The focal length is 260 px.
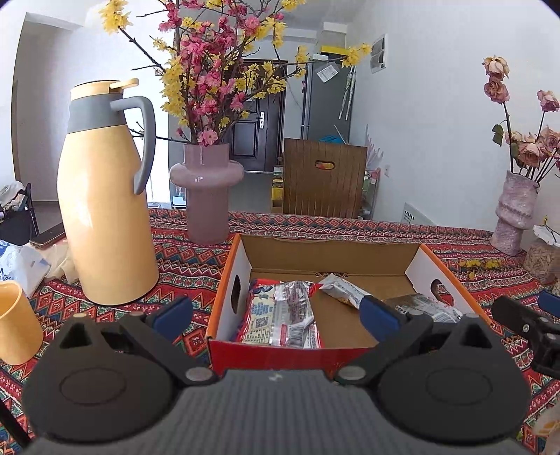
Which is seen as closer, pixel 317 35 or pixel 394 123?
pixel 394 123

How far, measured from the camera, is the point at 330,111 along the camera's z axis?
277.3cm

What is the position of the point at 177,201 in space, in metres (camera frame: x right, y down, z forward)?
(-1.102, -0.359, 2.748)

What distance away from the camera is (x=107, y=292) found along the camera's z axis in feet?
1.021

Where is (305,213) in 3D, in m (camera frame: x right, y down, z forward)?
(0.138, -0.097, 1.257)

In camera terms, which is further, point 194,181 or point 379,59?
point 379,59

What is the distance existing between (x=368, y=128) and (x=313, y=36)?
2546mm

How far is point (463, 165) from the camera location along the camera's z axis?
0.972 meters

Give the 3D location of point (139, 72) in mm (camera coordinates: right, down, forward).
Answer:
(-1489, -1750, 2157)

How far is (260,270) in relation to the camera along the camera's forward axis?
438 mm

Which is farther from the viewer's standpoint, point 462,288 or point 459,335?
point 462,288

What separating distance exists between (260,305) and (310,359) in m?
0.099

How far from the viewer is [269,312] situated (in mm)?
283

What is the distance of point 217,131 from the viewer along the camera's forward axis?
17.39 inches

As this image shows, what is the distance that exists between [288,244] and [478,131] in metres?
1.073

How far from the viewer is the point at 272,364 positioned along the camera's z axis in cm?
22.1

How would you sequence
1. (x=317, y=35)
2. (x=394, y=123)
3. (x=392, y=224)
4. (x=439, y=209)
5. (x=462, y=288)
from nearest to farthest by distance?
(x=462, y=288), (x=392, y=224), (x=439, y=209), (x=394, y=123), (x=317, y=35)

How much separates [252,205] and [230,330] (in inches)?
115.13

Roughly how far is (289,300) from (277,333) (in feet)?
0.182

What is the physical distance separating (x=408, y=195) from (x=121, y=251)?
1.635 meters

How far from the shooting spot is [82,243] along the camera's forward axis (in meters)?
0.280

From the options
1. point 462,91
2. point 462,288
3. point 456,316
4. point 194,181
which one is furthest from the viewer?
point 462,91

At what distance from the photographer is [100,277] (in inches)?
11.87
